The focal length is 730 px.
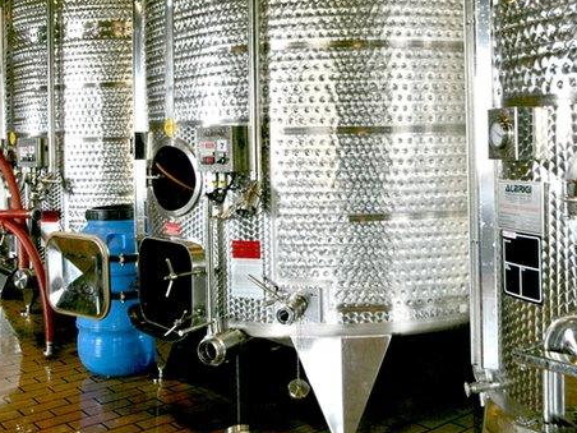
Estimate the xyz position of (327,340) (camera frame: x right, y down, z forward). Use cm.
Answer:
(22, 68, 407)

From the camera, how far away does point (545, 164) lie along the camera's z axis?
2.91m

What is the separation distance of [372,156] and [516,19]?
122 centimetres

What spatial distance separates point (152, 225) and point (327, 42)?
186cm

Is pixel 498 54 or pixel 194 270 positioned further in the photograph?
pixel 194 270

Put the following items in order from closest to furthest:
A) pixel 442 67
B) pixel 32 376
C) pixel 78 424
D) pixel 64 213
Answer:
pixel 442 67 < pixel 78 424 < pixel 32 376 < pixel 64 213

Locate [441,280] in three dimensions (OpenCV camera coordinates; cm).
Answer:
(87, 36, 411)

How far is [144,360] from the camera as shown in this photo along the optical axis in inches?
228

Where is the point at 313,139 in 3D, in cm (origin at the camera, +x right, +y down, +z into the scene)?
(14, -43, 407)

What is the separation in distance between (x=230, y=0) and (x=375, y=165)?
1312 mm

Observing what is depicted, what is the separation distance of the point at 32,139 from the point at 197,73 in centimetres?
366

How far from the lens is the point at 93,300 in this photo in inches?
218

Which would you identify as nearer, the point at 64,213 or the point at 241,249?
the point at 241,249

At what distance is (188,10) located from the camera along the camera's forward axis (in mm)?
4545

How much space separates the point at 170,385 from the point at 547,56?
148 inches

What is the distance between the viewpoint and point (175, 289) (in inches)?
190

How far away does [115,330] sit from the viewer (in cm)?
567

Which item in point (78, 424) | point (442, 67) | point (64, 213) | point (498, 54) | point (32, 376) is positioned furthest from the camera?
point (64, 213)

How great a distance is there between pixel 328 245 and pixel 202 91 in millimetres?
1245

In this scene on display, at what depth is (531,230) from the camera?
9.84 ft

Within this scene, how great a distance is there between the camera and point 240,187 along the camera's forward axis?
422cm

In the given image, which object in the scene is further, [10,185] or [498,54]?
[10,185]

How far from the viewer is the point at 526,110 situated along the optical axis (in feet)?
9.78
